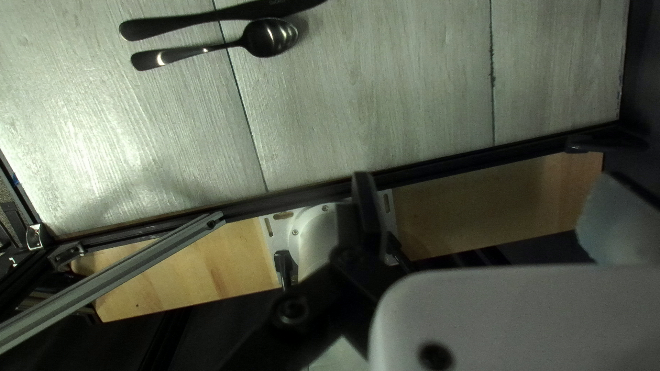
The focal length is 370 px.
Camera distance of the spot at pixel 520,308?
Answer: Somewhere near 7.3 cm.
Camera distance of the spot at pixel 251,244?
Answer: Somewhere near 52.9 cm.
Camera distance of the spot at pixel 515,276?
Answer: Somewhere near 8.0 cm.
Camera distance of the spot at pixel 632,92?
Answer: Somewhere near 45.3 cm.
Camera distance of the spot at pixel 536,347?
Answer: Somewhere near 6.6 cm.
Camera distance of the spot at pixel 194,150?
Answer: Somewhere near 47.2 cm.
